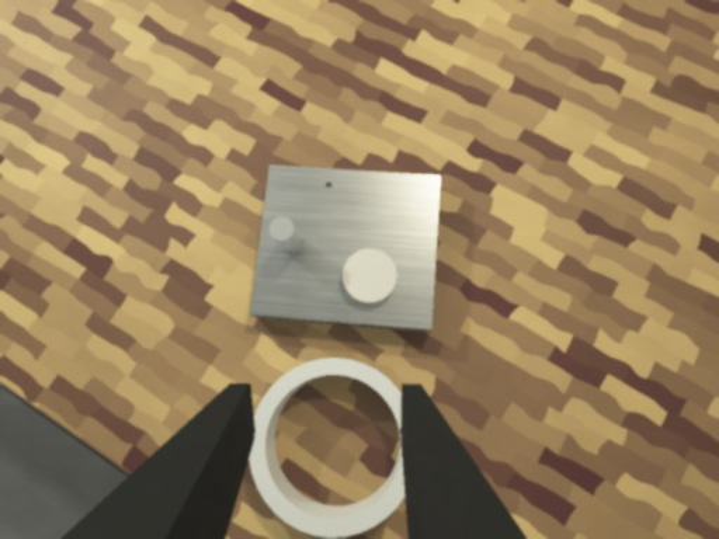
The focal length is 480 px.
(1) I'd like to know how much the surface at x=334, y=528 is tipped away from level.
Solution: 0 deg.
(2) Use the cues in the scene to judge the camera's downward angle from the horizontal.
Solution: 78 deg.
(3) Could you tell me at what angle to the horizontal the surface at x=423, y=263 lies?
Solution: 0 deg.
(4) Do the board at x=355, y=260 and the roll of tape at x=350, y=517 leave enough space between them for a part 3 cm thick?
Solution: No.
